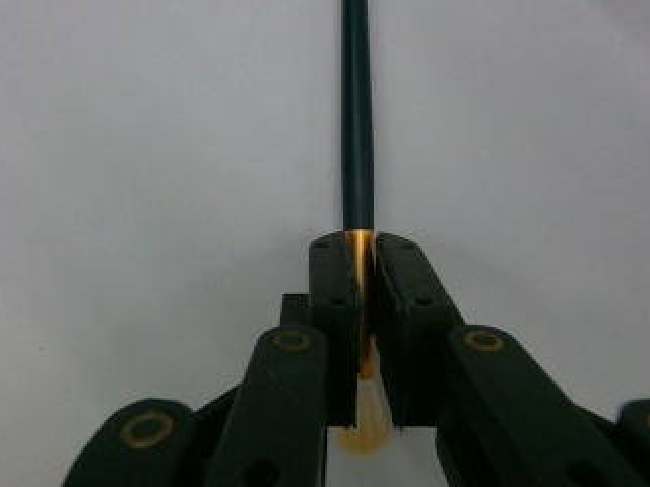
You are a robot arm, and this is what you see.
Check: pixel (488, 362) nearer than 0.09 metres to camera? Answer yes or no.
yes
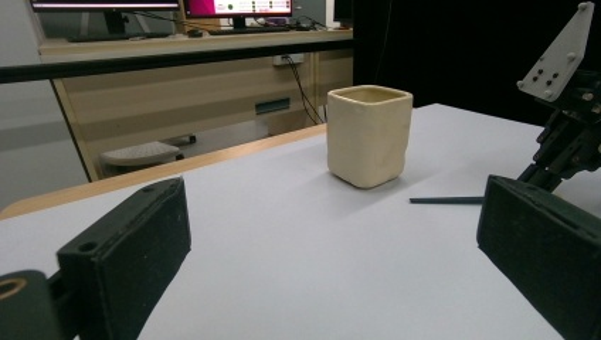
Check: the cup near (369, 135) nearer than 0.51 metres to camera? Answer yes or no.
yes
